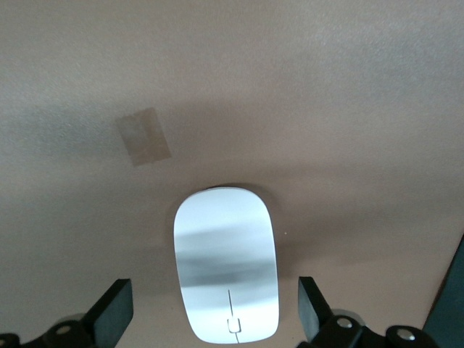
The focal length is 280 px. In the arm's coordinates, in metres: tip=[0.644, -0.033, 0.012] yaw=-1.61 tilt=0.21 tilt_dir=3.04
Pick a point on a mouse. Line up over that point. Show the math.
Mouse: pixel (225, 248)
Spot straight below the gripper: (217, 277)
Gap right in the image ≈ 0.005 m
Gap up in the image ≈ 0.020 m
Image right, in the arm's axes = (cos(yaw), sin(yaw)) = (cos(-1.61), sin(-1.61)) = (-0.039, -0.999)
Image up, in the arm's axes = (-sin(yaw), cos(yaw)) = (0.999, -0.039)
Move = gap right × image right + gap up × image up = 0.005 × (-0.039, -0.999) + 0.020 × (0.999, -0.039) = (0.020, -0.006) m
New position = tip + move = (0.644, -0.033) + (0.020, -0.006) = (0.664, -0.039) m
Distance to move = √(0.020² + (-0.006)²) = 0.021 m
Already lined up (within 0.02 m)? 0.021 ≥ 0.02, so no
